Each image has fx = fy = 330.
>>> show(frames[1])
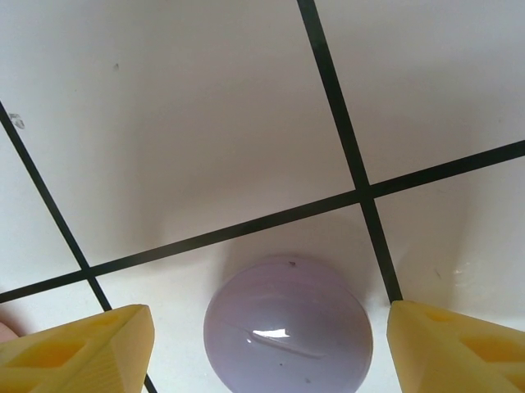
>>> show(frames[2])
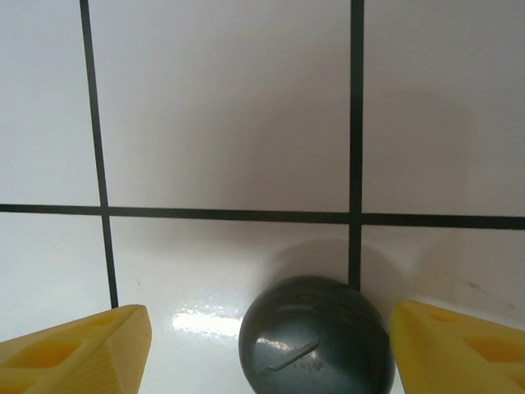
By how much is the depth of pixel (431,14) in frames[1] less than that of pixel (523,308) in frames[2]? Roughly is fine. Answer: 2cm
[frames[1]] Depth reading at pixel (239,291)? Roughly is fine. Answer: 9cm
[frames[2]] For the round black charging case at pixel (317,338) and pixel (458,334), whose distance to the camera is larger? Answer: the round black charging case at pixel (317,338)
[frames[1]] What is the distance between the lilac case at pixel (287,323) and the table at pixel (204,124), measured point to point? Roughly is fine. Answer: 6cm
